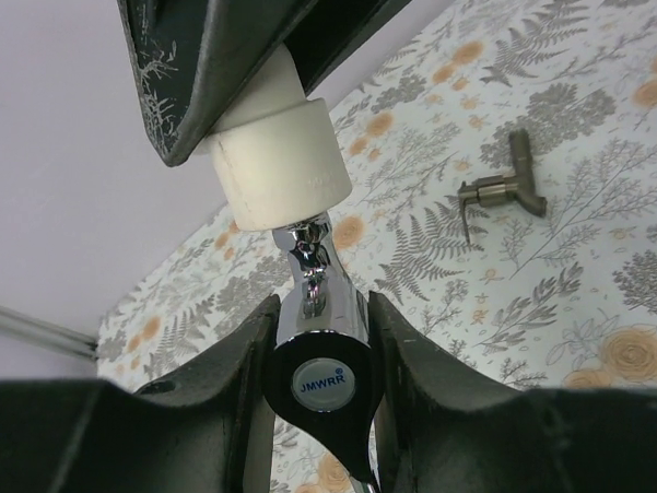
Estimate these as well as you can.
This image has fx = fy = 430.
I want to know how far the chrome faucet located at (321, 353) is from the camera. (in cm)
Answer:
10.1 cm
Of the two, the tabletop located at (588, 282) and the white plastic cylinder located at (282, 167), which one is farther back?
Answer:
the tabletop
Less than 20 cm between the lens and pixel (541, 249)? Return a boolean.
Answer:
false
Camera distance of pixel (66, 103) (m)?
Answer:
0.556 m
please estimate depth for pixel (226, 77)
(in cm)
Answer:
9.2 cm
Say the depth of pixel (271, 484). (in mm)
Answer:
418 mm
